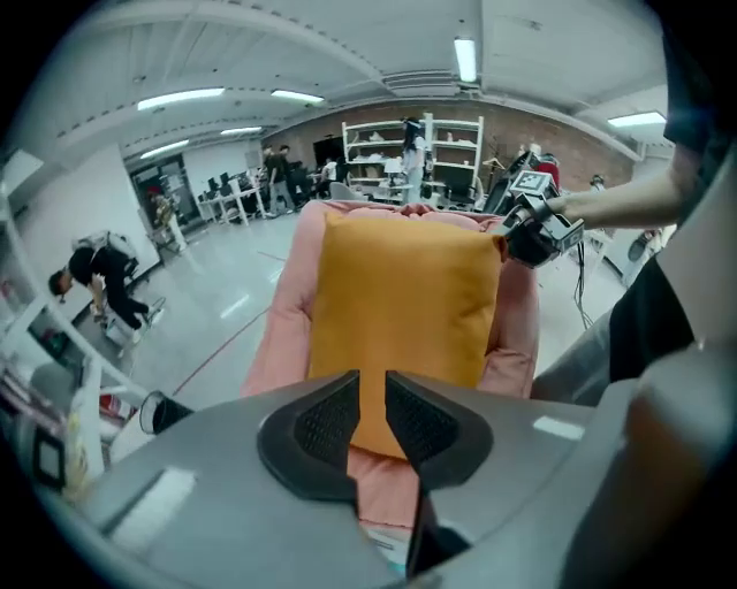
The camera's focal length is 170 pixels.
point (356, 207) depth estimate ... 0.47 m
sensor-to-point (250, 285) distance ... 1.63 m
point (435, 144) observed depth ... 2.80 m
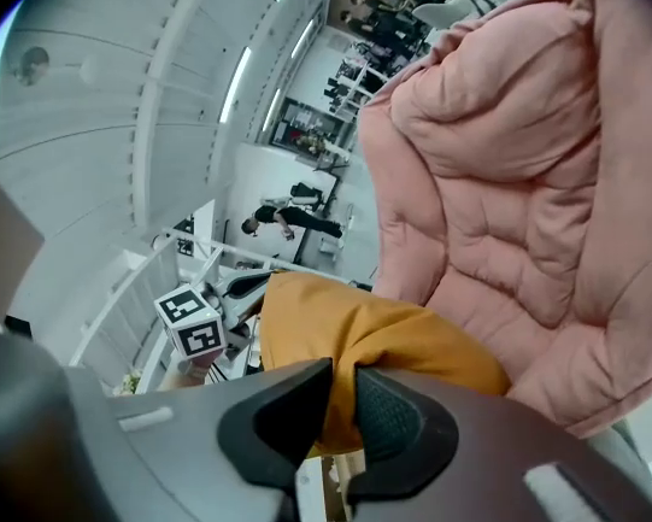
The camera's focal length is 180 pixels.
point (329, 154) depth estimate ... 4.28 m
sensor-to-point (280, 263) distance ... 1.57 m
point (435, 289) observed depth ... 0.52 m
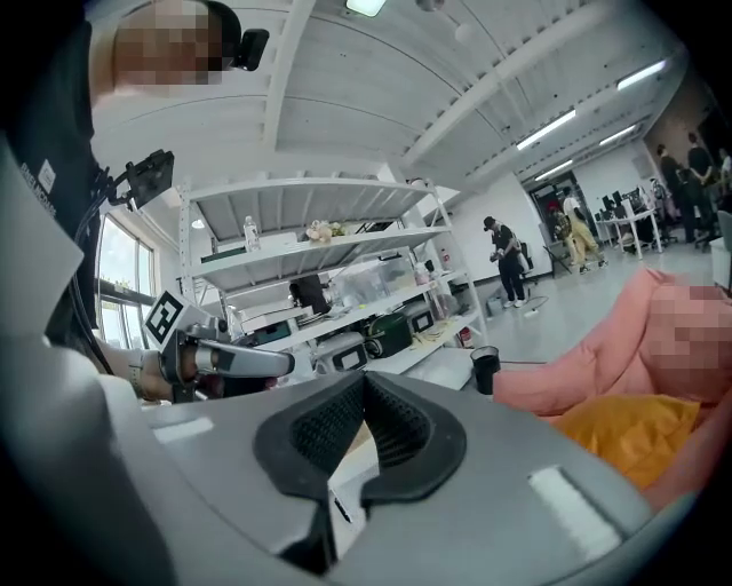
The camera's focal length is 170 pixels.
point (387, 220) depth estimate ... 1.99 m
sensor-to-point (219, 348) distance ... 0.14 m
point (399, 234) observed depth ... 1.15 m
